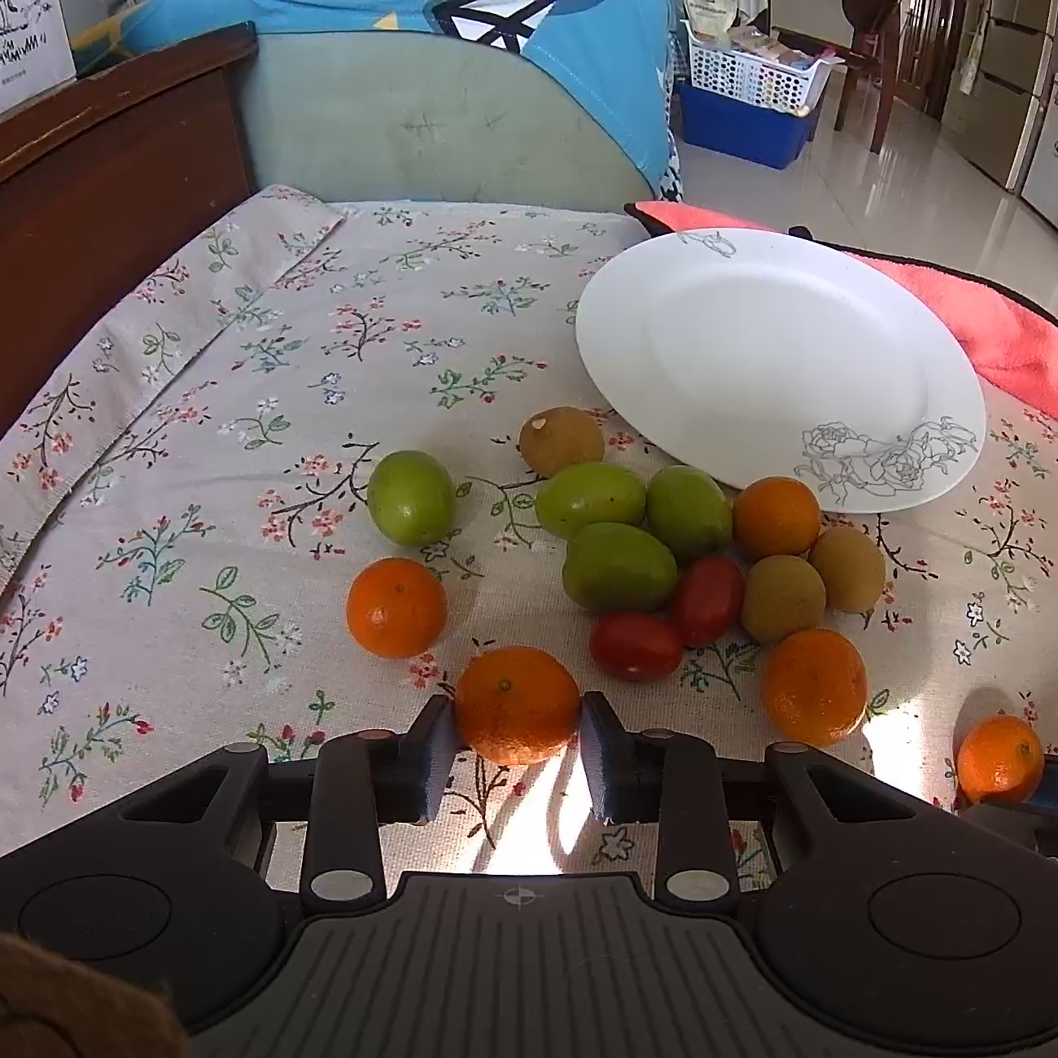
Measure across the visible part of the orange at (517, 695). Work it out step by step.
Actual size ~ 3.0 cm
Opposite edges: (517, 646), (517, 764)
Apparent size = 764 - 646 = 118 px
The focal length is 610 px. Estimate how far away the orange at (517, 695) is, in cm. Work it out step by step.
Depth = focal length * actual size / apparent size = 610 * 3.0 / 118 = 15.5 cm
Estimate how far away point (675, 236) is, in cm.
30.4
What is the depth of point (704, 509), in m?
0.190
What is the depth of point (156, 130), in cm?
25.7
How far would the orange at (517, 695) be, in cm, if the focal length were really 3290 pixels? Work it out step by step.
Depth = focal length * actual size / apparent size = 3290 * 3.0 / 118 = 83.6 cm
